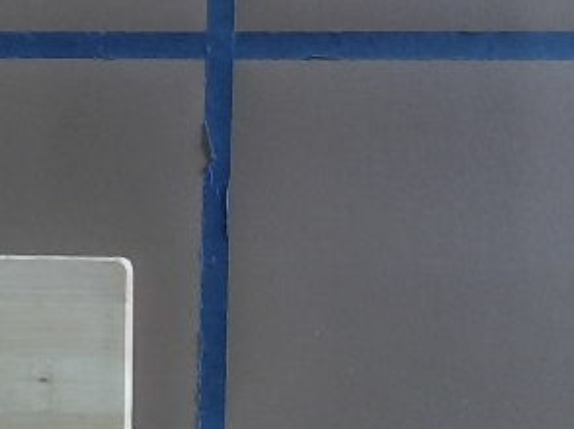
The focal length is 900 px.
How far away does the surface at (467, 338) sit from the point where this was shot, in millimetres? about 338 millimetres
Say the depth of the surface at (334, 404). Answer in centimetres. about 34 centimetres
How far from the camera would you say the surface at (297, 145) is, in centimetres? about 33 centimetres
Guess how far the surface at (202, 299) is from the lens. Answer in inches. about 13 inches
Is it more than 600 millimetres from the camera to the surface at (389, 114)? no
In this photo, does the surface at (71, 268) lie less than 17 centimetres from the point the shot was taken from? no
